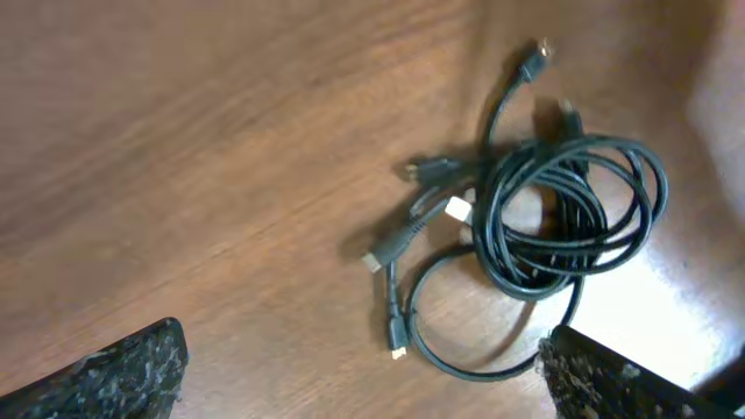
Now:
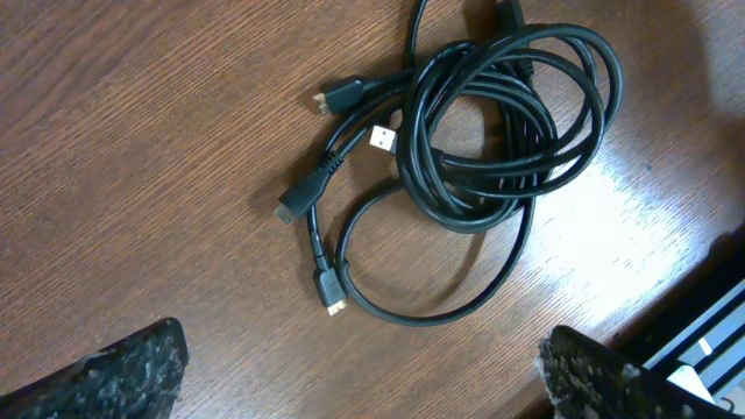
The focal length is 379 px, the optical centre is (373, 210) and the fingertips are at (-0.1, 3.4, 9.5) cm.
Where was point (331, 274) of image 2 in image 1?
[400, 320]
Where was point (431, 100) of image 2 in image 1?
[506, 183]
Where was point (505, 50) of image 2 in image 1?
[571, 152]
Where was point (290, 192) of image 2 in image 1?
[379, 243]
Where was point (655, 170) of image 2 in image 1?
[691, 268]
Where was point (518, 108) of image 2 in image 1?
[574, 199]
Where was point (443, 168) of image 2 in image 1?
[507, 240]
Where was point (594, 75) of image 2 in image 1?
[642, 179]
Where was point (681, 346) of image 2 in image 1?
out of view
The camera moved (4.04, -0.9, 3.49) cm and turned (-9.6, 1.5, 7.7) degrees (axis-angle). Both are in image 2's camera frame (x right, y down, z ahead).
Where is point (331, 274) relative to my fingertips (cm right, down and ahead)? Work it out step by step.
Same point in image 1: (400, 320)
Lens distortion: small
Corrected for the turn = (400, 320) rotated by (9.6, -1.5, -7.7) degrees = (399, 250)
Shift in x = 399 − 331 = 68 px
Pixels from centre = 399 − 373 = 26 px
Depth = (focal length × move right − pixels from centre × move ahead) ÷ shift = (379 × 4.04 − 26 × 3.49) ÷ 68 = (1531.16 − 90.74) ÷ 68 = 1440.42 ÷ 68 = 21.2 cm
Right of the camera = (x − centre x) × depth ÷ focal length = (331 − 373) × 21.2 ÷ 379 = -2.3 cm
Down from the camera = (y − centre y) × depth ÷ focal length = (274 − 210) × 21.2 ÷ 379 = 3.6 cm
From the fingertips = (right, down, depth) − fingertips = (-2.3, 3.6, 21.2) − (-0.1, 3.4, 9.5) = (-2.2, 0.2, 11.7) cm
Between the fingers? no
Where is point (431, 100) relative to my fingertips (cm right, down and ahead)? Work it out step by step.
Same point in image 1: (506, 183)
Lens distortion: small
Corrected for the turn = (506, 183) rotated by (9.6, -1.5, -7.7) degrees = (490, 101)
Shift in x = 490 − 431 = 59 px
Pixels from centre = 490 − 373 = 117 px
Depth = (focal length × move right − pixels from centre × move ahead) ÷ shift = (379 × 4.04 − 117 × 3.49) ÷ 59 = (1531.16 − 408.33) ÷ 59 = 1122.83 ÷ 59 = 19.0 cm
Right of the camera = (x − centre x) × depth ÷ focal length = (431 − 373) × 19.0 ÷ 379 = 2.9 cm
Down from the camera = (y − centre y) × depth ÷ focal length = (100 − 210) × 19.0 ÷ 379 = -5.5 cm
From the fingertips = (right, down, depth) − fingertips = (2.9, -5.5, 19.0) − (-0.1, 3.4, 9.5) = (3.0, -8.9, 9.5) cm
Between the fingers? no
